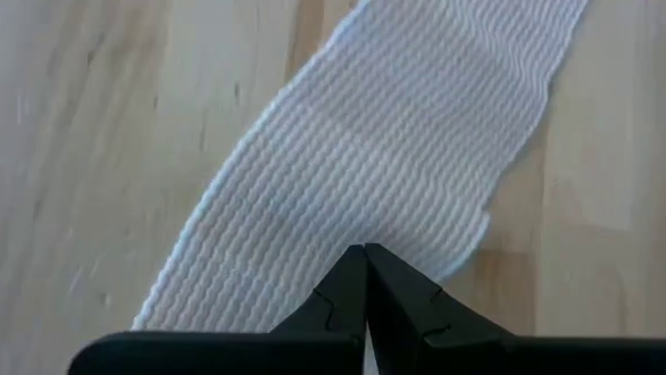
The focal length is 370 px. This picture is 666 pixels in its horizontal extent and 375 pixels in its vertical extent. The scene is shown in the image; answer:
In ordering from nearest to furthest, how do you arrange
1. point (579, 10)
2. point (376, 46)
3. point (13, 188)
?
point (13, 188) < point (376, 46) < point (579, 10)

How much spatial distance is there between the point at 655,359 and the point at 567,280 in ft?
0.394

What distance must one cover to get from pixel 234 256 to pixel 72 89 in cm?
6.1

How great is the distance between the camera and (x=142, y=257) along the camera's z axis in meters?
0.097

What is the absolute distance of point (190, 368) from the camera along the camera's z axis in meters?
0.034

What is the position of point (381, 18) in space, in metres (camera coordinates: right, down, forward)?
(0.016, -0.056, 0.123)

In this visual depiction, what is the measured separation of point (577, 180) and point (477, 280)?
0.059m

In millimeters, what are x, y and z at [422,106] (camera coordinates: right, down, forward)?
(30, -27, 124)

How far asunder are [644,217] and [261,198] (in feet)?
0.512

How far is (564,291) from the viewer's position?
5.40 inches

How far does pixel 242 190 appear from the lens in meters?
0.104

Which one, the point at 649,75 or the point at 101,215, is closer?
the point at 101,215

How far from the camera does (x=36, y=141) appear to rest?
0.092m

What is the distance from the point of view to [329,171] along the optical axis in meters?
0.110

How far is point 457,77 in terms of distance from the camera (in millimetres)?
129

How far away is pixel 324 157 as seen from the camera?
0.362ft

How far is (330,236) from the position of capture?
109 mm

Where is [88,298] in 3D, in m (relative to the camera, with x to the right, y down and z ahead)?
(-0.063, 0.029, 0.093)

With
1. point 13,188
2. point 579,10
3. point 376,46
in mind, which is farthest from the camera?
point 579,10

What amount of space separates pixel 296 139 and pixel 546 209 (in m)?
0.097

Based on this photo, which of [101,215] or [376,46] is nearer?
[101,215]

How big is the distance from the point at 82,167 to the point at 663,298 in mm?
215

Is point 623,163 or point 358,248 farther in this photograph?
point 623,163
